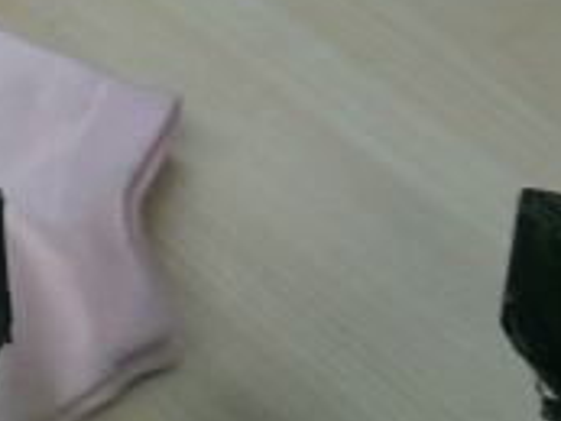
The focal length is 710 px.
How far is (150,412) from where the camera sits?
0.157 m

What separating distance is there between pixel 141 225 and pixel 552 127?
0.110m

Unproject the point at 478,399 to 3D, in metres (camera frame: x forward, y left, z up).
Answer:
(0.164, -0.043, -0.042)

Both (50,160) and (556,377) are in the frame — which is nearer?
(556,377)

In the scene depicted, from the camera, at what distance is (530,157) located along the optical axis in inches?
7.45

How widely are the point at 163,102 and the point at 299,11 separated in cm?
5.7

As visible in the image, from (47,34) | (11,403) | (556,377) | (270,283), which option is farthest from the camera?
(47,34)

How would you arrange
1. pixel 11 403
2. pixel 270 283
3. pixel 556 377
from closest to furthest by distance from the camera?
pixel 556 377 → pixel 11 403 → pixel 270 283

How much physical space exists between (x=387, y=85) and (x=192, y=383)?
0.095 m

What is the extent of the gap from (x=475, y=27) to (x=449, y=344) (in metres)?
0.091

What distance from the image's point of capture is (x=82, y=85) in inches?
6.69

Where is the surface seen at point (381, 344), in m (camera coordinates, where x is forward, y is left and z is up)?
(0.167, -0.023, -0.031)

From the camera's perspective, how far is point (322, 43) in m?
0.199

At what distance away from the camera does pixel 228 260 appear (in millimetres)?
172

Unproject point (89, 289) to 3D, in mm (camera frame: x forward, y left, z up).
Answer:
(157, 44, -18)

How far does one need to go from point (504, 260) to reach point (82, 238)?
0.331 feet

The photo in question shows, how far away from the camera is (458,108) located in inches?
7.62

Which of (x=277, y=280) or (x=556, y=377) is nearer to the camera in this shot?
(x=556, y=377)

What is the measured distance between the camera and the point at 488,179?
186 mm

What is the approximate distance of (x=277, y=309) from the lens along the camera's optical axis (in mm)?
168

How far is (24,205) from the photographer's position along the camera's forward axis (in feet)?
0.532

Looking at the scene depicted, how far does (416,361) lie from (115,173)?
8.2 cm

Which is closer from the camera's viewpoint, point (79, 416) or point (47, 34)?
point (79, 416)
